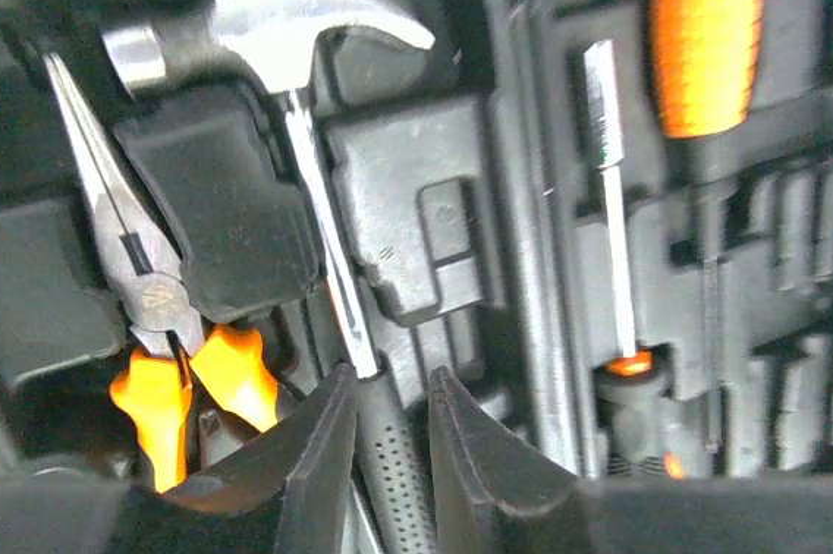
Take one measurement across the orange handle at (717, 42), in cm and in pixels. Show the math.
Actual size ≈ 3.1 cm
Edges: (651, 42), (757, 42)
Apparent size = 757 - 651 = 106 px
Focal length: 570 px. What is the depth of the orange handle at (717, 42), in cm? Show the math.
Depth = focal length * actual size / apparent size = 570 * 3.1 / 106 = 16.7 cm
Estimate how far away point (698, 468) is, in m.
0.223
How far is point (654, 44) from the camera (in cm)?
17.0
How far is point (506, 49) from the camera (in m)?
0.143
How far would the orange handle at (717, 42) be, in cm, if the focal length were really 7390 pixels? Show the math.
Depth = focal length * actual size / apparent size = 7390 * 3.1 / 106 = 216.1 cm
